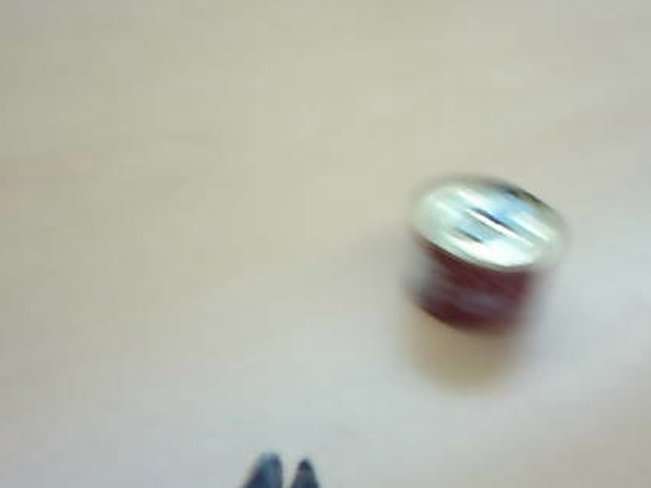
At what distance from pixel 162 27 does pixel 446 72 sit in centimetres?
21.2

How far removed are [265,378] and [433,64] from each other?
0.925ft

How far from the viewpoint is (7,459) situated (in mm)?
242

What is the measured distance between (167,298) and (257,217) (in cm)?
6.4

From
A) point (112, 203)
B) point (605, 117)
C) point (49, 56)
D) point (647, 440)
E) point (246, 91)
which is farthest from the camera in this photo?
point (49, 56)

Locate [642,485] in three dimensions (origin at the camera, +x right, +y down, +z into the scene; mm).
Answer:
(102, 77, 228)

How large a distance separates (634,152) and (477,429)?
8.38 inches

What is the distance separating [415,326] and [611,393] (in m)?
0.076

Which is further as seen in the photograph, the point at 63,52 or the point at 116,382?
the point at 63,52

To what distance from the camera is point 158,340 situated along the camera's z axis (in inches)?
11.03

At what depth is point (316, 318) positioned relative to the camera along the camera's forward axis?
28.8cm

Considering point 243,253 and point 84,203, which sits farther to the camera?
point 84,203

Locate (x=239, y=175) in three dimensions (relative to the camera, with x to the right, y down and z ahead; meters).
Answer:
(-0.045, -0.036, 0.368)

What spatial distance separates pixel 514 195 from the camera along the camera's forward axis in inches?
11.27

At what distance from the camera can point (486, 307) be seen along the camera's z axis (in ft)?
0.908

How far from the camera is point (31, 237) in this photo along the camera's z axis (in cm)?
32.9

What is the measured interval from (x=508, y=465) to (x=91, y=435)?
0.140m

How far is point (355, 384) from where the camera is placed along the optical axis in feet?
0.859

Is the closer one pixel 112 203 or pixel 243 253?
pixel 243 253

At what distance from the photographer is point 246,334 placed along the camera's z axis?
28.1cm

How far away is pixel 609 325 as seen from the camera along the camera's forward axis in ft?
0.928

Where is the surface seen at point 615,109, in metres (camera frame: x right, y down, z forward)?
(0.176, -0.081, 0.419)

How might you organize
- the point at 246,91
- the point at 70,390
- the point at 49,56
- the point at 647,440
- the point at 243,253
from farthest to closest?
1. the point at 49,56
2. the point at 246,91
3. the point at 243,253
4. the point at 70,390
5. the point at 647,440
